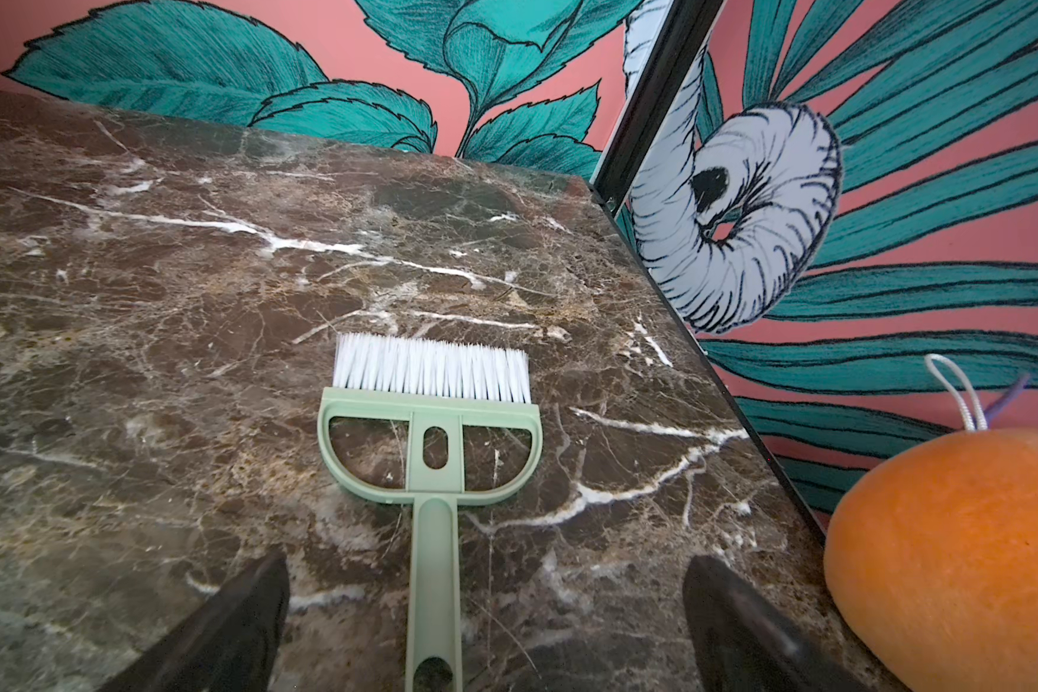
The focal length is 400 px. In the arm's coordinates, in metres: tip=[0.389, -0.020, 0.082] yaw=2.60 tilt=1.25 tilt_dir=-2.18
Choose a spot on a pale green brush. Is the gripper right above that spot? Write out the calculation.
Pale green brush: pixel (432, 450)
Spot straight below the gripper: (439, 643)
Gap right in the picture ≈ -0.008 m
Gap up in the picture ≈ 0.072 m
Picture right, in the arm's axes = (cos(yaw), sin(yaw)) = (cos(2.60), sin(2.60)) = (-0.857, 0.516)
Picture up, in the arm's axes = (-sin(yaw), cos(yaw)) = (-0.516, -0.857)
Move = gap right · picture right + gap up · picture up = -0.008 · (-0.857, 0.516) + 0.072 · (-0.516, -0.857) = (-0.030, -0.066) m
Goal = tip + move = (0.389, -0.020) + (-0.030, -0.066) = (0.359, -0.086) m
Distance to move = √((-0.030)² + (-0.066)²) = 0.072 m
Lined up (within 0.02 m)? 0.072 ≥ 0.02, so no
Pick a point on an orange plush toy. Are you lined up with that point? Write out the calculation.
Orange plush toy: pixel (953, 536)
Spot straight below the gripper: (439, 643)
Gap right in the picture ≈ 0.183 m
Gap up in the picture ≈ 0.026 m
Picture right, in the arm's axes = (cos(yaw), sin(yaw)) = (cos(2.60), sin(2.60)) = (-0.857, 0.516)
Picture up, in the arm's axes = (-sin(yaw), cos(yaw)) = (-0.516, -0.857)
Move = gap right · picture right + gap up · picture up = 0.183 · (-0.857, 0.516) + 0.026 · (-0.516, -0.857) = (-0.170, 0.072) m
Goal = tip + move = (0.389, -0.020) + (-0.170, 0.072) = (0.219, 0.052) m
Distance to move = √((-0.170)² + 0.072²) = 0.185 m
Lined up (within 0.02 m)? 0.185 ≥ 0.02, so no
